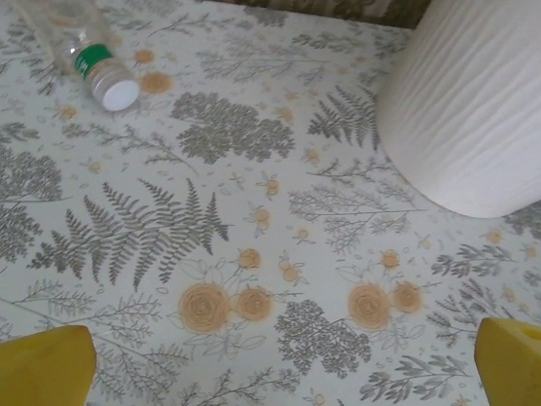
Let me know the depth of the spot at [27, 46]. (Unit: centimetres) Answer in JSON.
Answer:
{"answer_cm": 38.2}
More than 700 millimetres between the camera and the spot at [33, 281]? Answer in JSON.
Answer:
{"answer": false}
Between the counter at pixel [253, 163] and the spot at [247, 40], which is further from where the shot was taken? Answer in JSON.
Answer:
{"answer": "spot at [247, 40]"}
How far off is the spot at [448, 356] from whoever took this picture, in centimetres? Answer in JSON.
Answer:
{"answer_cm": 33.7}
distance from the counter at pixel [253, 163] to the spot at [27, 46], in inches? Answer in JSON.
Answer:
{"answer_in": 10.1}
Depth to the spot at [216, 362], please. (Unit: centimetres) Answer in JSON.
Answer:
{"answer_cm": 29.2}
